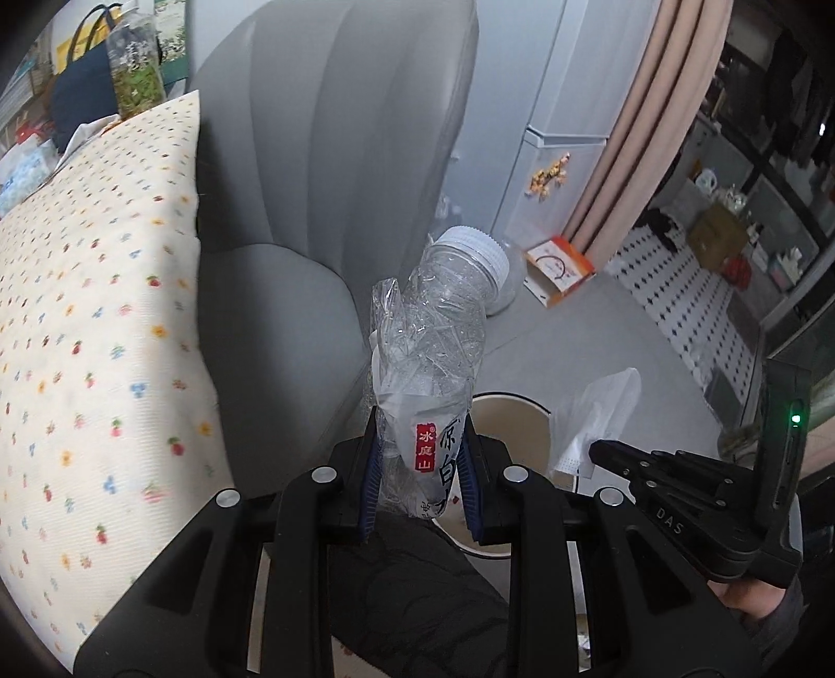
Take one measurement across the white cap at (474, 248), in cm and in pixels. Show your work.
True size ≈ 2.8 cm
Endpoints: (448, 229), (508, 273)
Size in pixels = sqrt((508 - 448)^2 + (273 - 229)^2) = 74 px
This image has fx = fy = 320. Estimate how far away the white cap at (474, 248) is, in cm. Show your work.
Distance = focal length * true size / size in pixels = 320 * 2.8 / 74 = 12.1 cm
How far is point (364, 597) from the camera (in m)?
0.199
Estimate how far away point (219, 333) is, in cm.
42.1
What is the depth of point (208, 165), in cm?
39.4
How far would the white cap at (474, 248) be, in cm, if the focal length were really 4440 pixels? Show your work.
Distance = focal length * true size / size in pixels = 4440 * 2.8 / 74 = 168.0 cm
